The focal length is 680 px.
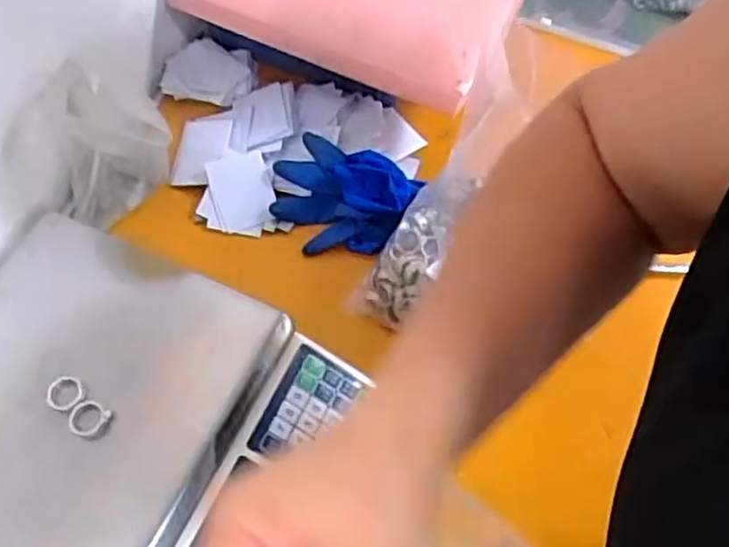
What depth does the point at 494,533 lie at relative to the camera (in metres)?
0.310

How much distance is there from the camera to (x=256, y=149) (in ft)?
2.181

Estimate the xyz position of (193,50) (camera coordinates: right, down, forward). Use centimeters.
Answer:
(-18.2, -23.8, 72.2)

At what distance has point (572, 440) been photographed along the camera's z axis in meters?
0.561

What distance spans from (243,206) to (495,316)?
0.408m

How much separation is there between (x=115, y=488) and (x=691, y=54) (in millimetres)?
406

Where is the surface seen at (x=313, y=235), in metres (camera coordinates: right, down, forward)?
(-0.048, -0.035, 0.640)

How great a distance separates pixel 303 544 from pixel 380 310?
0.387 m

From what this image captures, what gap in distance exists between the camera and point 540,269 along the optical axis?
11.77 inches

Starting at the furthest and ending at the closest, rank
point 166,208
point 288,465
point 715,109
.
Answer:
point 166,208 → point 715,109 → point 288,465

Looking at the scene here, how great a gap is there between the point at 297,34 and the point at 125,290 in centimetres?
29.0

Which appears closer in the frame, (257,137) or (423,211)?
(423,211)

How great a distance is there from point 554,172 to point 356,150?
37.3 cm

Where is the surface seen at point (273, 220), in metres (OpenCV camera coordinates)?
(-0.086, -0.050, 0.649)

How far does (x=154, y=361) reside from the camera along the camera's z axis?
1.567ft

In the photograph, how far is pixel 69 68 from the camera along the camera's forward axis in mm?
574

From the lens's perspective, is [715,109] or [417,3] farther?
[417,3]

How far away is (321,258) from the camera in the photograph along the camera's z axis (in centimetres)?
64.0

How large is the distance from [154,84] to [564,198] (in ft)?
1.718

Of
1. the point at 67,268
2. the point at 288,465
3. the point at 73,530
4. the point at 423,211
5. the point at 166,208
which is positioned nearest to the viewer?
the point at 288,465

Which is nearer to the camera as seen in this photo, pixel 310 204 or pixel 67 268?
pixel 67 268

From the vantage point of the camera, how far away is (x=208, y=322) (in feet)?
1.592

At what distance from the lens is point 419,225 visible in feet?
1.928
